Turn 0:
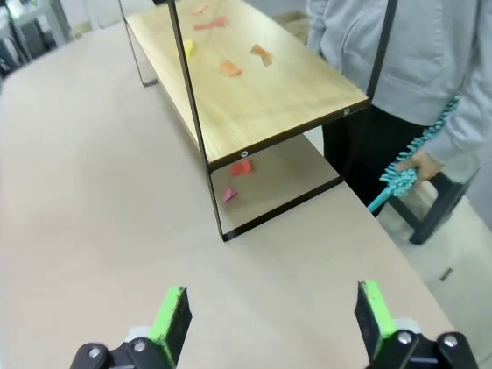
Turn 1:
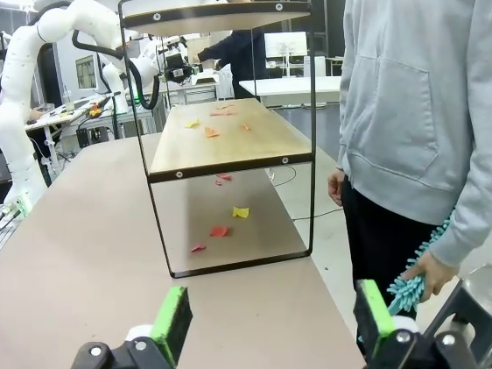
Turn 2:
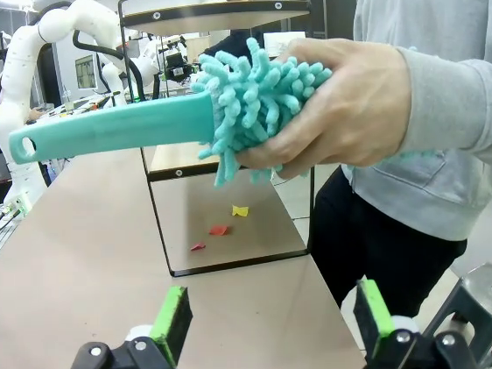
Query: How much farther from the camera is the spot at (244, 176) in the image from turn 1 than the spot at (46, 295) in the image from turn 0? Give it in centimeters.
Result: 35 centimeters
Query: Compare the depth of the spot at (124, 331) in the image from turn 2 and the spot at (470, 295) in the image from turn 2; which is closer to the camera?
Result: the spot at (124, 331) in the image from turn 2
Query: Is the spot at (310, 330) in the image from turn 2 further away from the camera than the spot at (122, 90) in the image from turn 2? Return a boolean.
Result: false
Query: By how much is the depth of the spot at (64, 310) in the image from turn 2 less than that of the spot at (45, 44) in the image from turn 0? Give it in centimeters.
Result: 172 centimeters
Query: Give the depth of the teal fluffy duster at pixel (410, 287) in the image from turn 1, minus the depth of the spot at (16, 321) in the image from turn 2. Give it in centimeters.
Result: 19 centimeters
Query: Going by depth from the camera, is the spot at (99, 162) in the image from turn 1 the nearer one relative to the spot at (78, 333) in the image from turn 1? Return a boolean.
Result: false
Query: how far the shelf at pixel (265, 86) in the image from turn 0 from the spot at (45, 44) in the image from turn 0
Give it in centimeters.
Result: 267 centimeters
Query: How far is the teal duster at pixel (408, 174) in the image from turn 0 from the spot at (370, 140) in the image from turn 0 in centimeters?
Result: 12 centimeters
